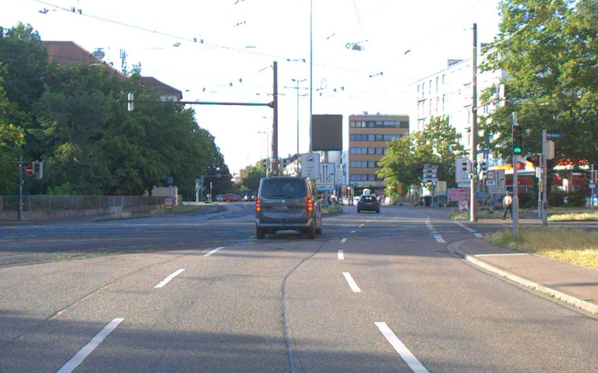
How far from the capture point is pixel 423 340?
8525 mm

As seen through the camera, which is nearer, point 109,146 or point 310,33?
point 310,33

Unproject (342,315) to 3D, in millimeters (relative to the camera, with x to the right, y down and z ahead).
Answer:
(513, 1473, 10031)

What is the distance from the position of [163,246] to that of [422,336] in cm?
1309

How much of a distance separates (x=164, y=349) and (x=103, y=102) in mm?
62801

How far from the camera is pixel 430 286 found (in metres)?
13.2

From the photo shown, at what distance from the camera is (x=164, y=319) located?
947 centimetres

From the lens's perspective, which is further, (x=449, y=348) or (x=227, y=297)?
(x=227, y=297)

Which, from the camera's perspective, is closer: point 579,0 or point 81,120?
point 579,0

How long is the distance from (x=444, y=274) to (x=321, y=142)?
51.6 m

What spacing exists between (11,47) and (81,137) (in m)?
18.2

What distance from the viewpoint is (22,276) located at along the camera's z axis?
13.5 meters

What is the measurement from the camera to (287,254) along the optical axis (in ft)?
62.3

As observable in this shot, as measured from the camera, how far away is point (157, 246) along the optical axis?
20914 millimetres

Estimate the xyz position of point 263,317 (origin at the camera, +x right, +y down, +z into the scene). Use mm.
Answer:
(-421, 1477, 9878)

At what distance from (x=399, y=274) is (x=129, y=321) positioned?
22.8 feet

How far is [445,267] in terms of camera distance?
656 inches

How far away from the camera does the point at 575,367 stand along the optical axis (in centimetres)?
738

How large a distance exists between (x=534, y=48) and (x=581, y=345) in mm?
56570

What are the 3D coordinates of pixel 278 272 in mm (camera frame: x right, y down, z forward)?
(-376, 1477, 15051)

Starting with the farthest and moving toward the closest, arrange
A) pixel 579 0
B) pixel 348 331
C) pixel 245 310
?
pixel 579 0 > pixel 245 310 > pixel 348 331

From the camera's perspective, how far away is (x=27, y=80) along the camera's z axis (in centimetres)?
7577

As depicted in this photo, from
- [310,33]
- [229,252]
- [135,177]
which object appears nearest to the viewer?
[229,252]
